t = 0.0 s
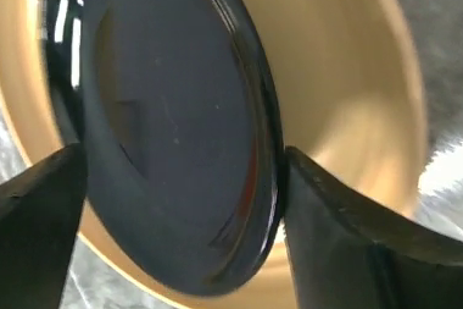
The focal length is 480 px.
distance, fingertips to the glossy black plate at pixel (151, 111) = 1 inch
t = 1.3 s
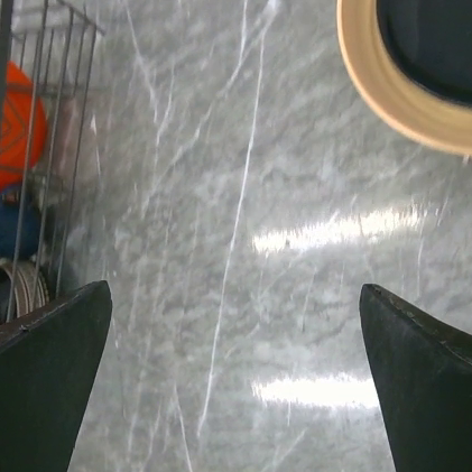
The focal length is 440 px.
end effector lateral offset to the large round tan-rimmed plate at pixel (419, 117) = 4 inches to the right
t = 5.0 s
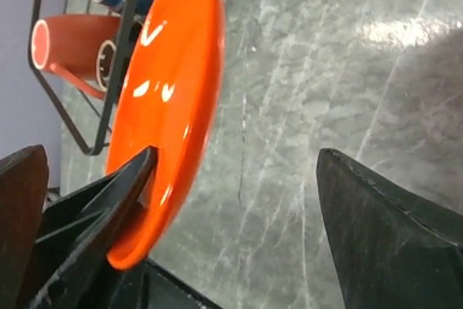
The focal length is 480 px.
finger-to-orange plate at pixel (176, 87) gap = 4 inches
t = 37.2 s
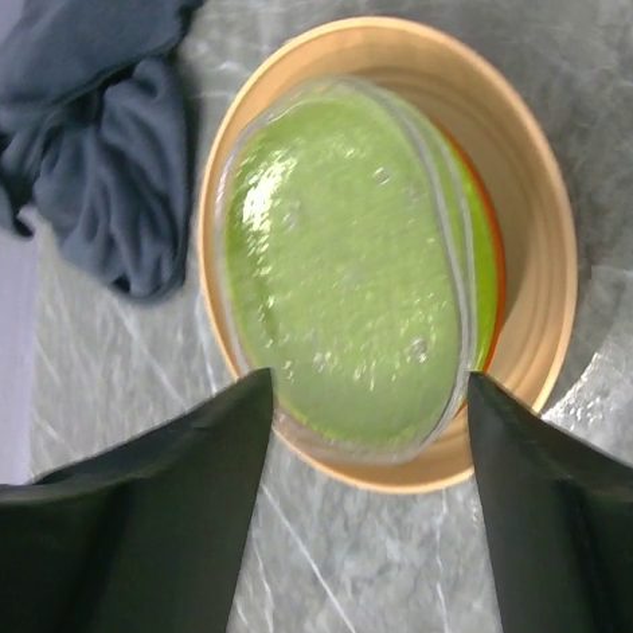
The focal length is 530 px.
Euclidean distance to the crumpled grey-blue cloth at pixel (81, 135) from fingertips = 11 inches
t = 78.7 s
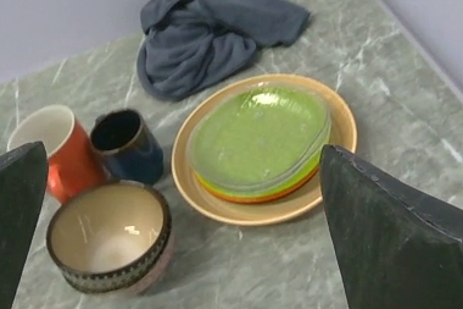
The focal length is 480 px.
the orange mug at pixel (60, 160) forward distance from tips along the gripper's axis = 7 inches
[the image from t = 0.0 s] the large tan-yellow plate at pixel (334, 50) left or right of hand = right
